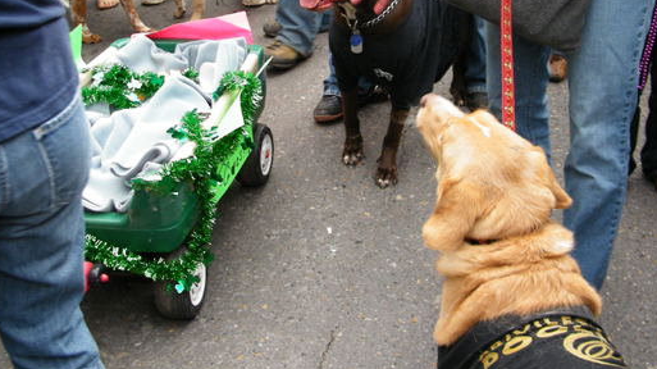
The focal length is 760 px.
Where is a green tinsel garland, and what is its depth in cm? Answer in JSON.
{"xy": [199, 183], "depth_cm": 155.1}
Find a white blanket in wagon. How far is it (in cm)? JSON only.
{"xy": [153, 115], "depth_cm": 167.3}
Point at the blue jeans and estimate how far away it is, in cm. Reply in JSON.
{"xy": [594, 87], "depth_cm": 130.5}
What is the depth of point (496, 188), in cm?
117.3
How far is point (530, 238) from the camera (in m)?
1.16
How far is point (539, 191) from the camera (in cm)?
118.8
